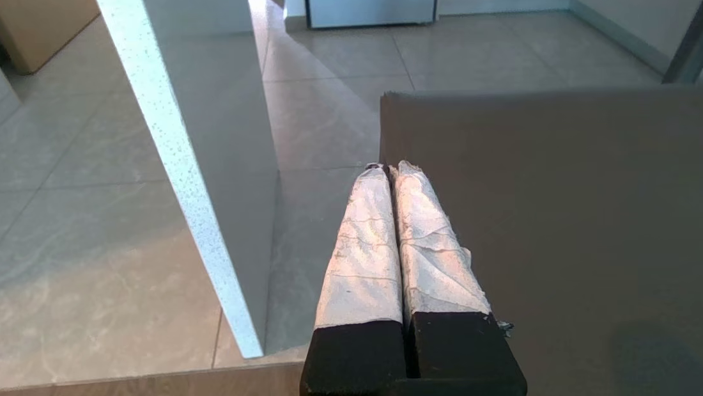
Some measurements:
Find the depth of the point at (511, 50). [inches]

It's about 75.5 inches away.

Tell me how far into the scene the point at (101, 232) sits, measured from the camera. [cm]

109.2 centimetres or so.

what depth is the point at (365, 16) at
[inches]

I'd estimate 82.6 inches.

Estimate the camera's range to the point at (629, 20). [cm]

The camera is 174.7 centimetres from the point at (629, 20).

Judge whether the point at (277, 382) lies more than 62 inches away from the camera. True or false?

false

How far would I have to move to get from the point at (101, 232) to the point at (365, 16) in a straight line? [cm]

Around 159.9 centimetres, point to point.

